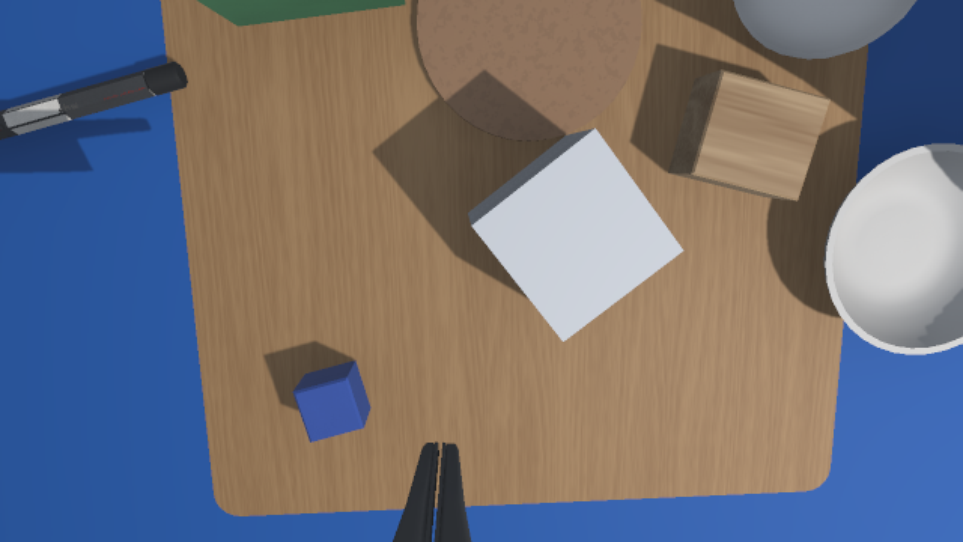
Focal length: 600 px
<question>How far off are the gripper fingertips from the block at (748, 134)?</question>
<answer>Roughly 18.5 centimetres.</answer>
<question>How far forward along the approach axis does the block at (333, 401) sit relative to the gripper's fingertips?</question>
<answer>Roughly 8.7 centimetres.</answer>
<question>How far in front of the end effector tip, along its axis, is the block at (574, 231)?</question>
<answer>Roughly 10.3 centimetres.</answer>
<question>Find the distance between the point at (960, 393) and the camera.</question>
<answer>Roughly 29.6 centimetres.</answer>
